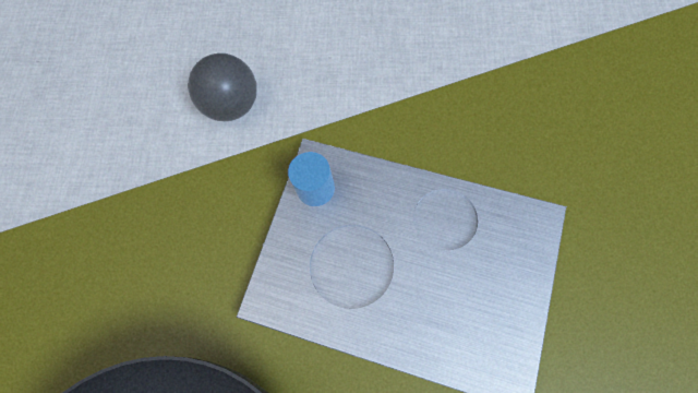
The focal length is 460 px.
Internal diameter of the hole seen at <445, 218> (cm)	3.7
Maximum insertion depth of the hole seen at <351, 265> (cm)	0.4
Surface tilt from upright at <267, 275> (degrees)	90
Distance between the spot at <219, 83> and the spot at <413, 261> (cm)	15.5
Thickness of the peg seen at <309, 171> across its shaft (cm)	2.3
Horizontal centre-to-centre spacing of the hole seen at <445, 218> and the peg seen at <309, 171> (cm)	7.9
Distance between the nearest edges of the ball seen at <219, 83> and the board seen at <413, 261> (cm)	4.0
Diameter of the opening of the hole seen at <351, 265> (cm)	4.8
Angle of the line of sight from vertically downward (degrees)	20
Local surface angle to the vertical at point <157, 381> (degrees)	38
